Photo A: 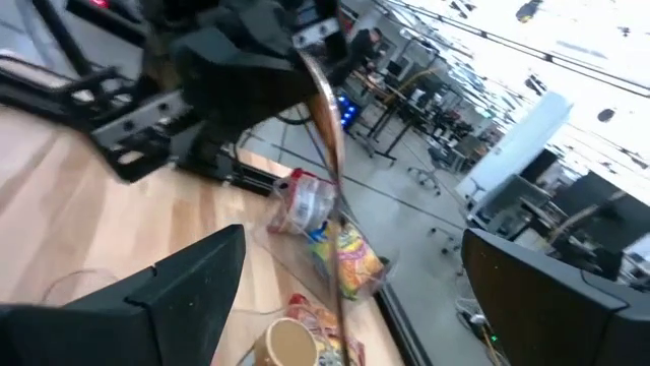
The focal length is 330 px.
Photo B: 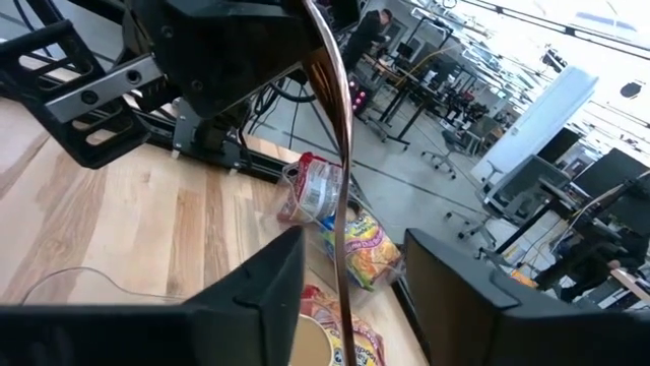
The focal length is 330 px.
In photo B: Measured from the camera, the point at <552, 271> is 291.3 centimetres away.
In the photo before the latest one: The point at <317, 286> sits 57.7 centimetres from the camera.
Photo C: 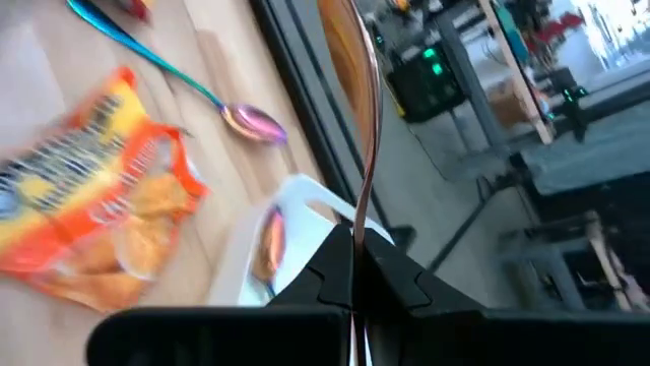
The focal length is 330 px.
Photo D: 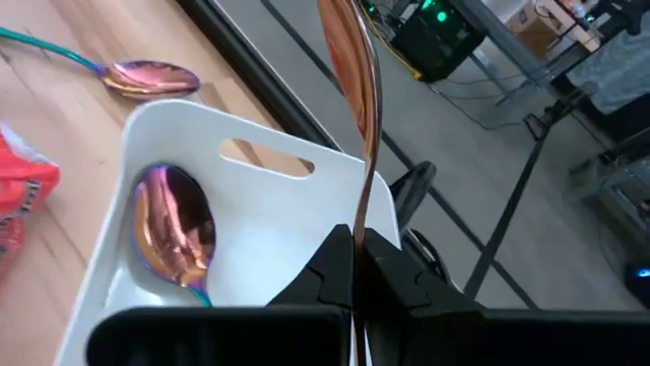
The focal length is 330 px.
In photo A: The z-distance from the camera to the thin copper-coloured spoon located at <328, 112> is 14.8 centimetres.
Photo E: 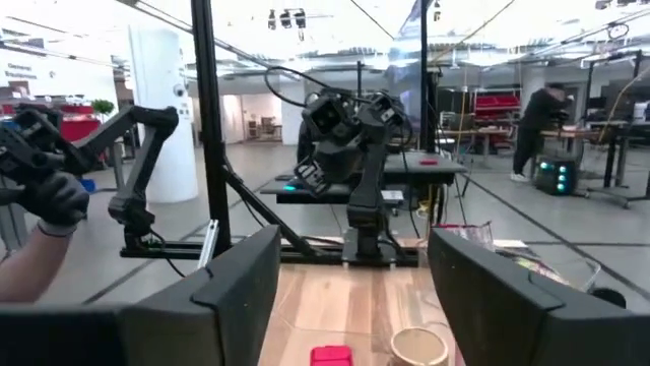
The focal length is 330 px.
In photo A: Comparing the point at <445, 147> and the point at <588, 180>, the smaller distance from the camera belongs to the point at <588, 180>.
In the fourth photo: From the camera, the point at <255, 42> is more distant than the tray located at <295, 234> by 155.1 centimetres.
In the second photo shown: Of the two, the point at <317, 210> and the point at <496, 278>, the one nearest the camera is the point at <496, 278>.
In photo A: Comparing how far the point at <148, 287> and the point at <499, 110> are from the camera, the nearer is the point at <148, 287>.
